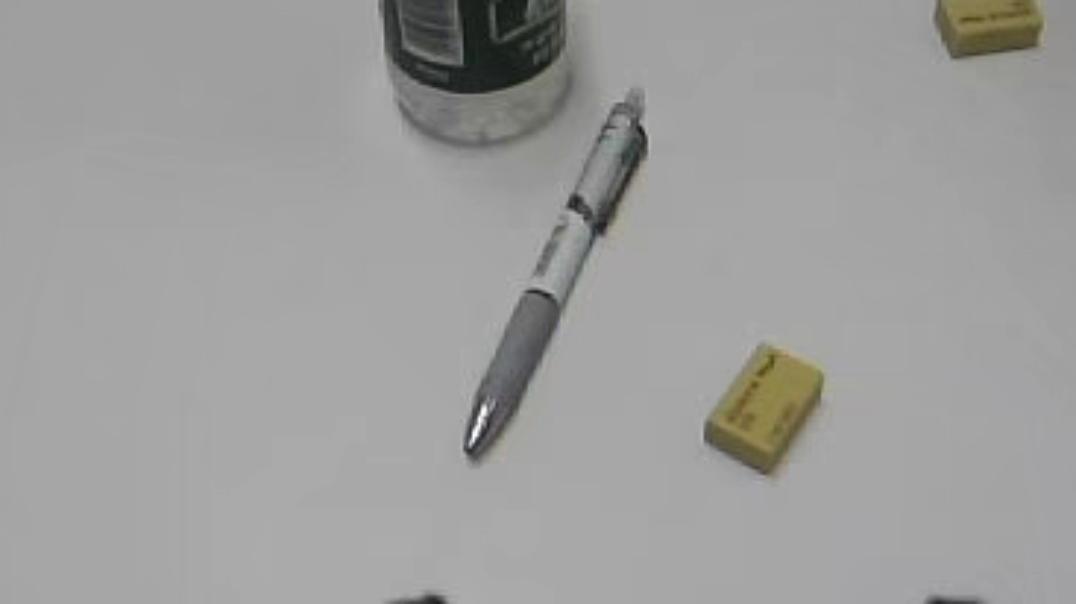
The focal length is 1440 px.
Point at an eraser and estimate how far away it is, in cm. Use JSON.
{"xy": [766, 406], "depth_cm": 40.1}
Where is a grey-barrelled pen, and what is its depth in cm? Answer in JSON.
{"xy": [552, 274], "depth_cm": 43.0}
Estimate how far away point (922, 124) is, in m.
0.485
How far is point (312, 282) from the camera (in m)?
0.438
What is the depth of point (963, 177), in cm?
47.0
